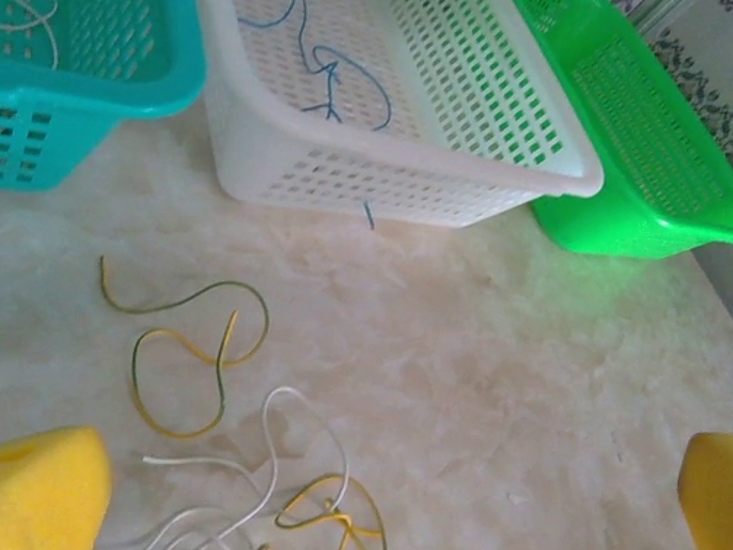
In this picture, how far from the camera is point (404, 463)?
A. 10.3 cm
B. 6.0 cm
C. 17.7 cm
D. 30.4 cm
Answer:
D
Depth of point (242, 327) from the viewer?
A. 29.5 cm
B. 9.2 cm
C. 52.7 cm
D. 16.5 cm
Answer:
A
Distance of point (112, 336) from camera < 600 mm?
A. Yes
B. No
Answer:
A
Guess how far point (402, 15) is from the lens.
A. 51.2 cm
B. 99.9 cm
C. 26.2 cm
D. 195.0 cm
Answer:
A
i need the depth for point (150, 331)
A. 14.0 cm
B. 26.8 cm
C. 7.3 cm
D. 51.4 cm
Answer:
B
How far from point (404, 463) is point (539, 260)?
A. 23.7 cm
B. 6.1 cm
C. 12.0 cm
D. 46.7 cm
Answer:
A
